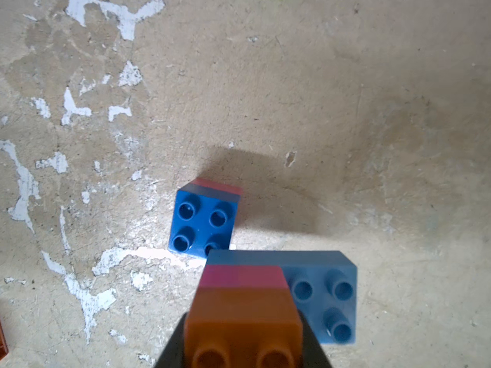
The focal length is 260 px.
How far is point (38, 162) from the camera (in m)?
0.177
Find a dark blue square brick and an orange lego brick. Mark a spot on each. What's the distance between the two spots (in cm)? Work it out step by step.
Dark blue square brick: pixel (205, 211), depth ≈ 13.2 cm
Orange lego brick: pixel (243, 324), depth ≈ 6.9 cm
Difference across the image ≈ 2.7 cm
Depth difference = 13.2 - 6.9 = 6.3 cm
Straight-line distance = √(difference across the image² + depth difference²) = √(2.7² + 6.3²) = 6.9 cm
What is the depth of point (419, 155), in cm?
15.7
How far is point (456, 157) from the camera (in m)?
0.155
